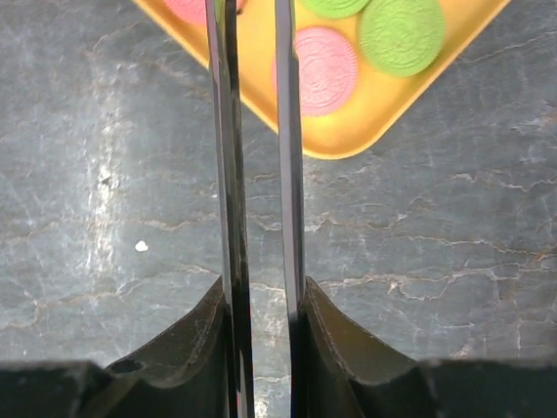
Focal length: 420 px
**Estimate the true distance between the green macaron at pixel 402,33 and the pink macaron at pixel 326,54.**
3.9 centimetres

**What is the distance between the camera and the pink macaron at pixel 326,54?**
21.6 centimetres

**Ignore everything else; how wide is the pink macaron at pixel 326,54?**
3.1 centimetres

